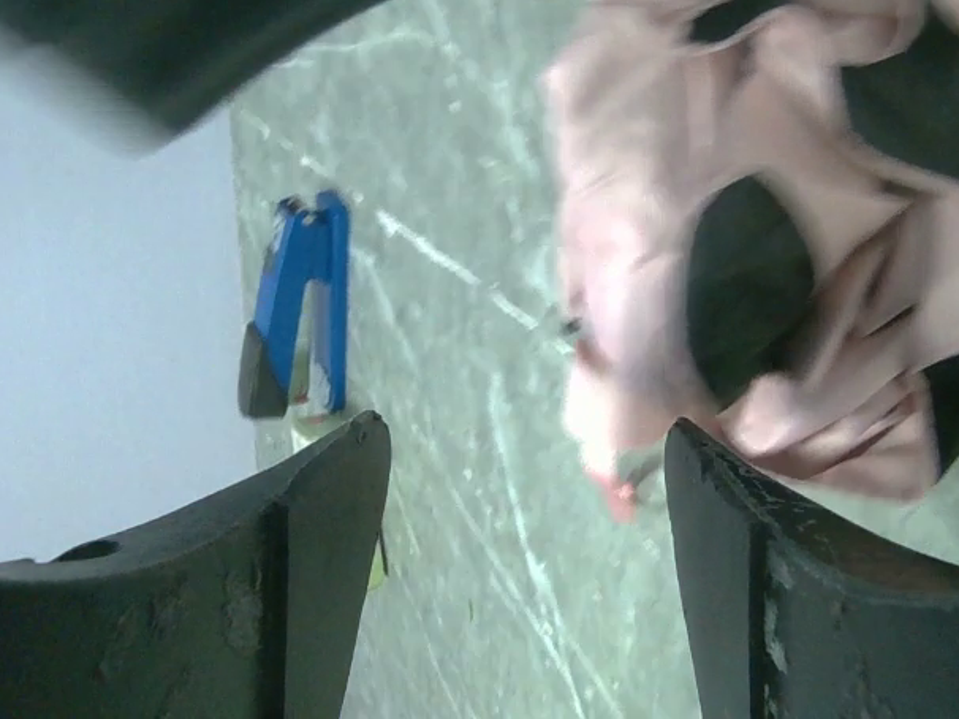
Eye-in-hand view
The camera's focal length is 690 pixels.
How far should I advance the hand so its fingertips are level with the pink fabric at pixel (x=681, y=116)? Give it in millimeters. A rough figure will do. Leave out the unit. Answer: 29
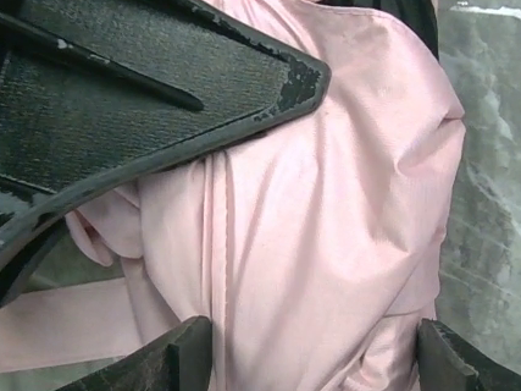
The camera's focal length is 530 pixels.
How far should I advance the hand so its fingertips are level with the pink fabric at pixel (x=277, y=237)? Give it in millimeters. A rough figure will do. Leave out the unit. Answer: 14
